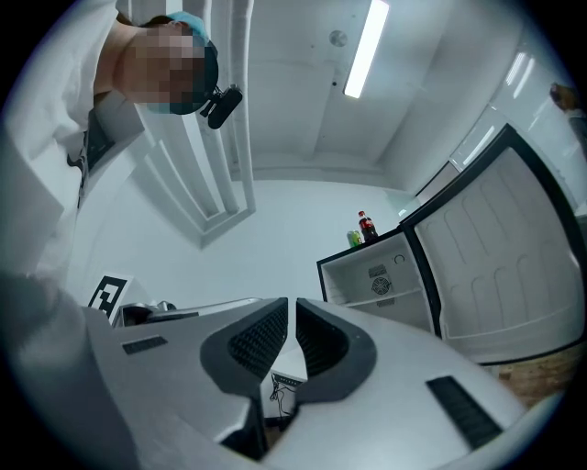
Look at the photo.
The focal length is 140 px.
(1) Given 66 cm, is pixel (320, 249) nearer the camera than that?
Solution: no
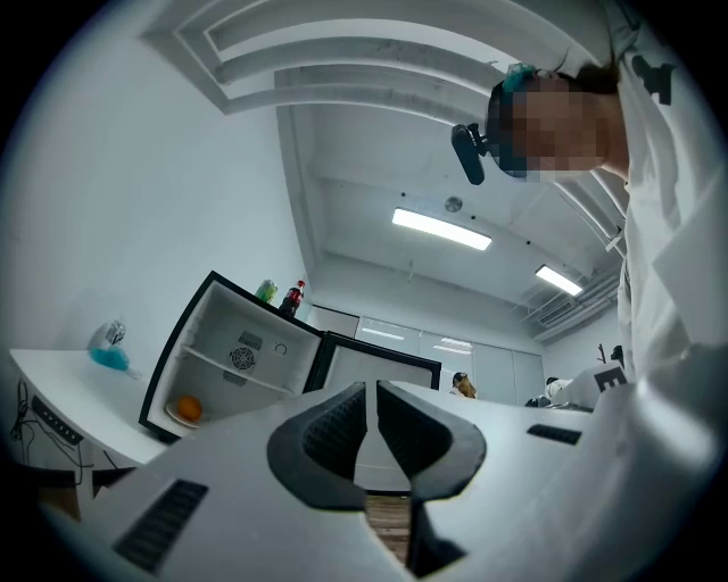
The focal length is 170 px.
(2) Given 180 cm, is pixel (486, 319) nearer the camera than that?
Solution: no
